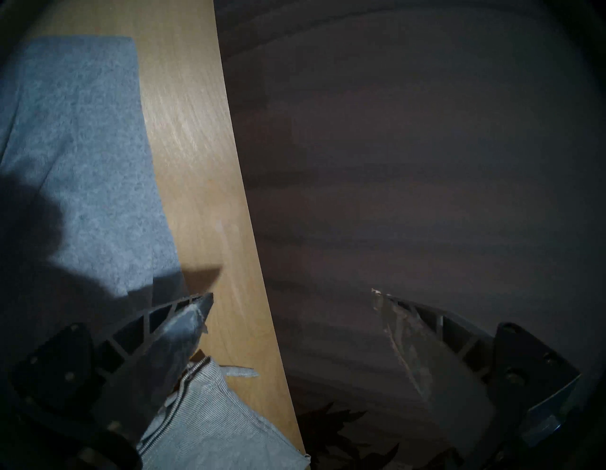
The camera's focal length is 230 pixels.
The distance between the camera and the grey pants at column 81, row 147 comes out to 87 mm.
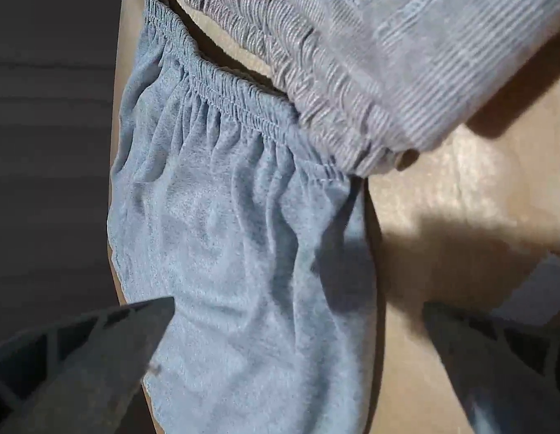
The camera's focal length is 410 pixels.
The distance between the camera and the grey pants at column 258, row 277 comes out to 173 mm.
